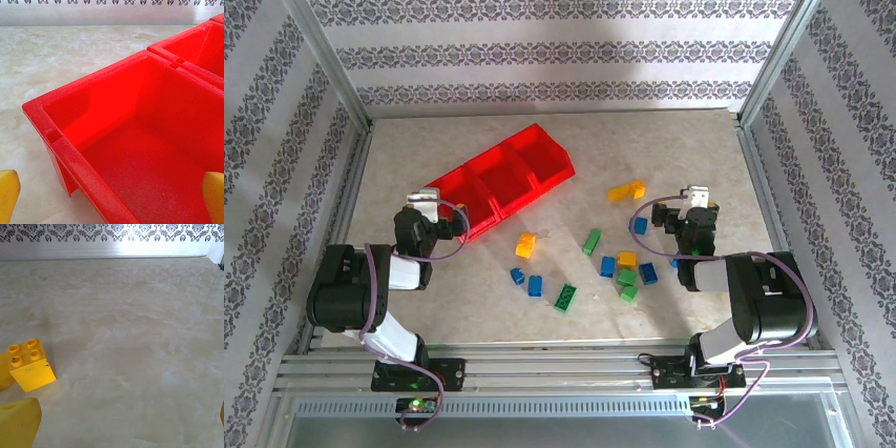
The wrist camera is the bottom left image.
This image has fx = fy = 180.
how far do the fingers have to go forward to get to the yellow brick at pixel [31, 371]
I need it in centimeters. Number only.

7.3

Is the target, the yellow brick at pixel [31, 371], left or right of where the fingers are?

left

